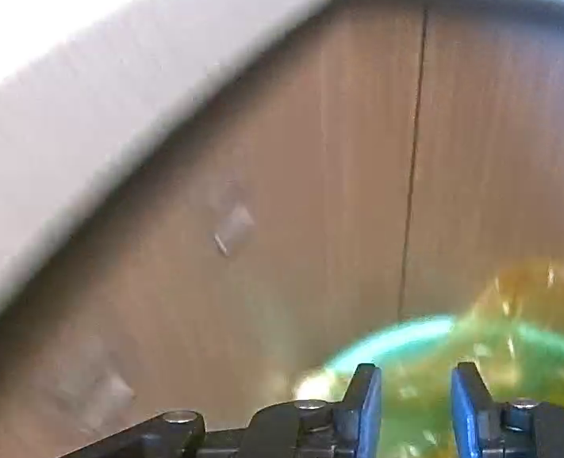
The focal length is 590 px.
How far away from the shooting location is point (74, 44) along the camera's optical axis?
0.453ft

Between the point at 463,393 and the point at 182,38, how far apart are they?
138 millimetres

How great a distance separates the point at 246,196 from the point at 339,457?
202 mm

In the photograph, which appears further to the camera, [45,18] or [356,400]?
[45,18]

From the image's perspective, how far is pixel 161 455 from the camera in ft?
0.280

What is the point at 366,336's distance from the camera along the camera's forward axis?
52.1cm

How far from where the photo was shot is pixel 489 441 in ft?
0.316

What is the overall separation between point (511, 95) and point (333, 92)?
0.116m

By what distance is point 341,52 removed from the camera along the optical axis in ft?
1.161

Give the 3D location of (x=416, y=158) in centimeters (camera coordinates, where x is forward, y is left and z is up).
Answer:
(42.0, -9.7, 5.2)

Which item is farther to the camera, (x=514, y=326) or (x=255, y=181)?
(x=514, y=326)

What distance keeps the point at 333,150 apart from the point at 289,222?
2.55 inches

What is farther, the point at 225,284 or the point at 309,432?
the point at 225,284

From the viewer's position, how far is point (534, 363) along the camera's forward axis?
0.437 meters

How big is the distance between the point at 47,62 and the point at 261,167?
0.570ft

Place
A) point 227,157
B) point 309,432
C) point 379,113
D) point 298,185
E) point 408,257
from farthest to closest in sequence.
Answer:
point 408,257 > point 379,113 > point 298,185 > point 227,157 > point 309,432

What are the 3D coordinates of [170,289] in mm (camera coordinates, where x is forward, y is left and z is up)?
(246, 48, -25)

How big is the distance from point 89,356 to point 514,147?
307 millimetres

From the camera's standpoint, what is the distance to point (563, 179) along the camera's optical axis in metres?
0.377

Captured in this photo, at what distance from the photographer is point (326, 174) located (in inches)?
14.90

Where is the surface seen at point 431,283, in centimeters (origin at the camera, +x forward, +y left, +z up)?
(49.1, -12.6, -4.6)

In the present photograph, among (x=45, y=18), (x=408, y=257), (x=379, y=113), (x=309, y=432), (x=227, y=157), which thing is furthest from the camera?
(x=408, y=257)

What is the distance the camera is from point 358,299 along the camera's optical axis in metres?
0.501
